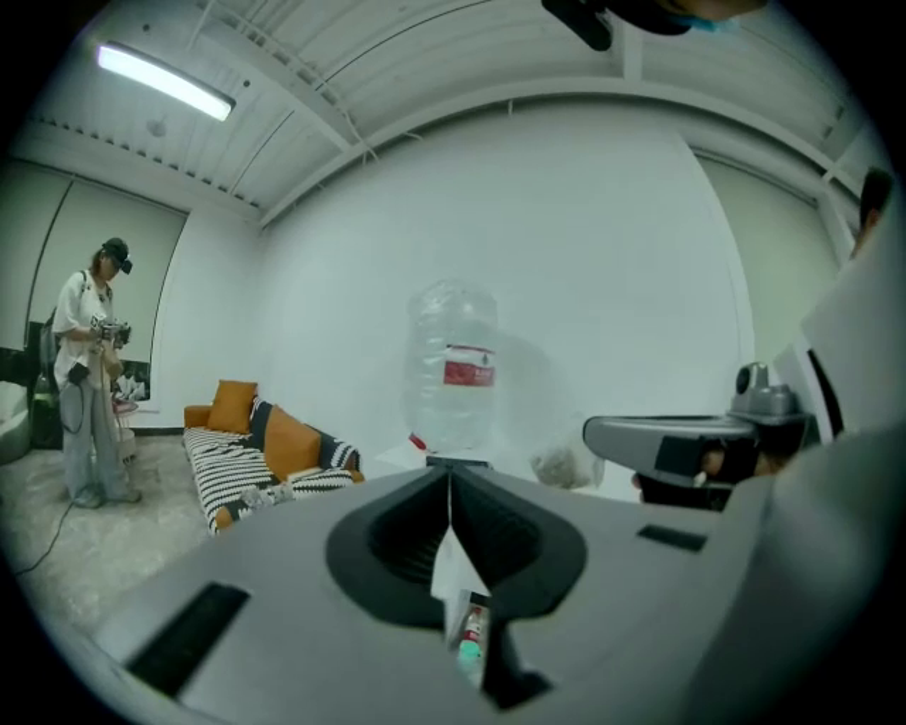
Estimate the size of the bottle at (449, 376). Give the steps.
Real size ≈ 45.0 cm
Edge pixels: (446, 451), (454, 280)
Size in the image = √((454 - 446)² + (451 - 280)²) = 171 px
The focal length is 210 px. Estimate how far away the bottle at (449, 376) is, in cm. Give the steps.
Depth = focal length × real size / size in the image = 210 × 45.0 / 171 = 55.3 cm
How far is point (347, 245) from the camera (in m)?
1.23
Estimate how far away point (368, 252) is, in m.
1.13
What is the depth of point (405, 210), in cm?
105.3
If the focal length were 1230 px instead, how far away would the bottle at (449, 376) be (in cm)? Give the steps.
Depth = focal length × real size / size in the image = 1230 × 45.0 / 171 = 323.7 cm
